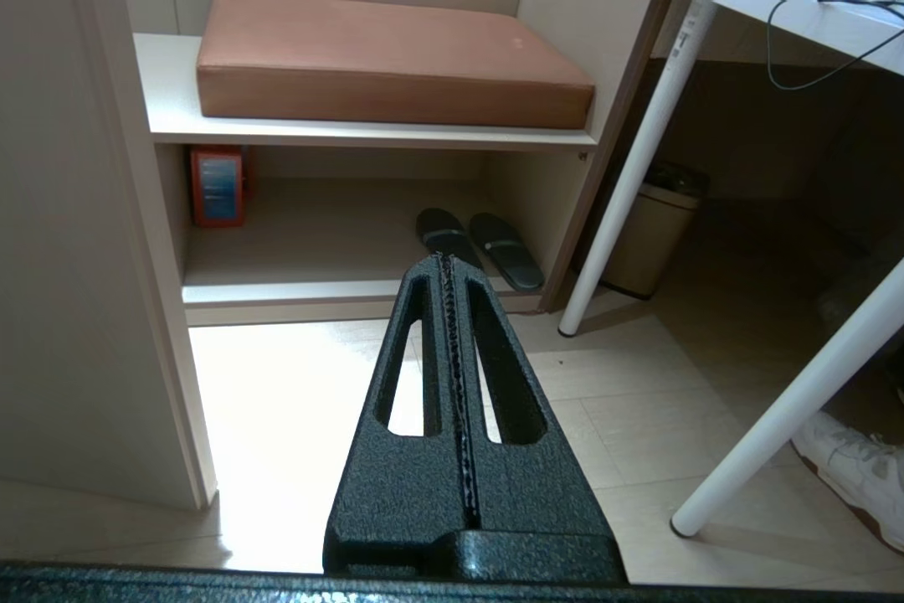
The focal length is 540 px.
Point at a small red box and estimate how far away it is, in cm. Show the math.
Pixel: (218, 187)
Edges: (191, 186), (243, 186)
Size in the image = 243 - 191 = 52 px
Actual size ≈ 11.0 cm
Depth = focal length × actual size / size in the image = 540 × 11.0 / 52 = 114.2 cm
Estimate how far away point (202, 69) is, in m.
0.840
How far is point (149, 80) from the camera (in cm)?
97.7
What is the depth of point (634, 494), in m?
0.932
